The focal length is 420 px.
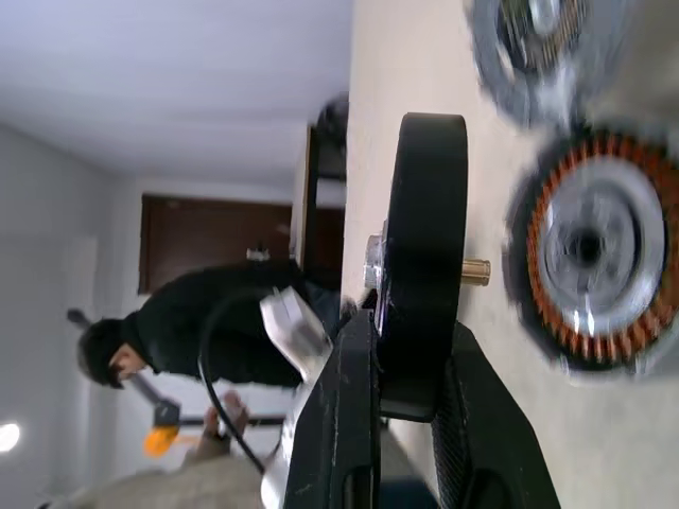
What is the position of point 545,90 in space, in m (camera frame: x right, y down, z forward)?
(0.083, -0.065, 0.170)

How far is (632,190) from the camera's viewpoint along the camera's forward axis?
140 mm

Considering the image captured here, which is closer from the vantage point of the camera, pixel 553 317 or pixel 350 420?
pixel 350 420

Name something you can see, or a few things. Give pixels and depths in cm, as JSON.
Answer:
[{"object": "rotor", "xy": [422, 232], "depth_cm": 7.8}, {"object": "brass shaft", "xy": [475, 271], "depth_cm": 9.9}, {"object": "housing", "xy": [594, 249], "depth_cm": 15.4}]

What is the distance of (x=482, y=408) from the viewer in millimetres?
68

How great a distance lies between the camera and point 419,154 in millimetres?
86

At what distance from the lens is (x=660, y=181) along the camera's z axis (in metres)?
0.13

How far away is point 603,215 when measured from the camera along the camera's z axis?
15.1cm

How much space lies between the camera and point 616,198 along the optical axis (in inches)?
5.73

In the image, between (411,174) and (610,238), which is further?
(610,238)

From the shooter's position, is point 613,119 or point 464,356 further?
point 613,119

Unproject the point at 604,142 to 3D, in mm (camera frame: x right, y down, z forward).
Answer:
(96, -39, 152)

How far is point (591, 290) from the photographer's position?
0.15 metres

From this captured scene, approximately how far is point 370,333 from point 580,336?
0.369 ft

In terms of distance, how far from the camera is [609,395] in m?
0.18

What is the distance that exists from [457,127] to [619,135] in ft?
0.30

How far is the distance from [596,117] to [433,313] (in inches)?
5.04

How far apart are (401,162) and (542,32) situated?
0.13 meters
